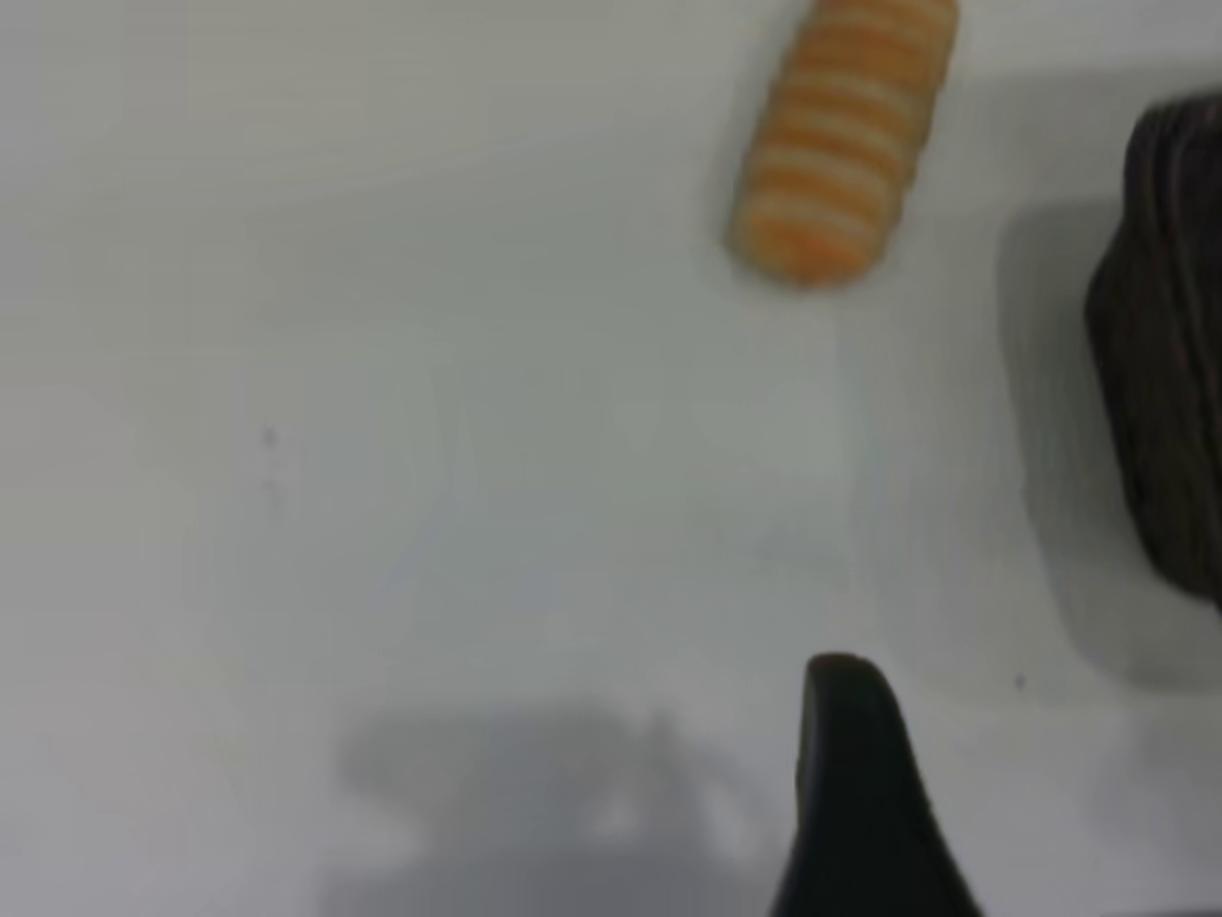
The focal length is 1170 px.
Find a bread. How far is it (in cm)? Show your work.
Pixel: (842, 132)
Endpoints: (769, 104), (917, 157)
Apparent size = sqrt((917 - 769)^2 + (157 - 104)^2) = 157 px
True size ≈ 6.1 cm
Depth = focal length * true size / apparent size = 1170 * 6.1 / 157 = 45.5 cm
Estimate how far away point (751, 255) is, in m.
0.461
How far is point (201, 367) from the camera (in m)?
0.456
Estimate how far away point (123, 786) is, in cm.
42.3
